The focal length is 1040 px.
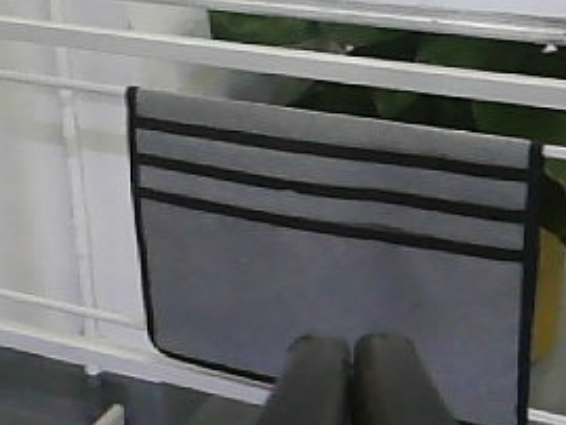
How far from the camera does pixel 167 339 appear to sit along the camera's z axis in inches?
43.11

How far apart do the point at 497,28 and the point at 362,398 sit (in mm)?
781

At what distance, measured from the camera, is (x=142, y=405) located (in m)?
1.629

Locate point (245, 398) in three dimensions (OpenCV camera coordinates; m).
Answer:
(-0.037, 0.185, 1.052)

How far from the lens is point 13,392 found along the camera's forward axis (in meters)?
1.656

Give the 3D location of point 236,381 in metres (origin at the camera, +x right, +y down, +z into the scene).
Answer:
(-0.046, 0.172, 1.073)

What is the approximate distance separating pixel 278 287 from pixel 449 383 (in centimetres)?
18.5

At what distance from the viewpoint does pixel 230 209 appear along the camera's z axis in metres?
1.004

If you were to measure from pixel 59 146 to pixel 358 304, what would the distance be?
0.588 m

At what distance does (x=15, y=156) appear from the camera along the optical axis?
1.387m

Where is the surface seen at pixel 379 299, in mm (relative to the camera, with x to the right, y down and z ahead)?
(90, 81, 963)

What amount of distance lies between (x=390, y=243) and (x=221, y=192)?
17.7 cm

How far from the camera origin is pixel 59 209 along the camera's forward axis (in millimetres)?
1446

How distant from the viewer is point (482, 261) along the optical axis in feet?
2.945

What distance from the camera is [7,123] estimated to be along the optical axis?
1.371 metres

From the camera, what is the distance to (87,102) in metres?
1.366

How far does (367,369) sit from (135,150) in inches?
38.56
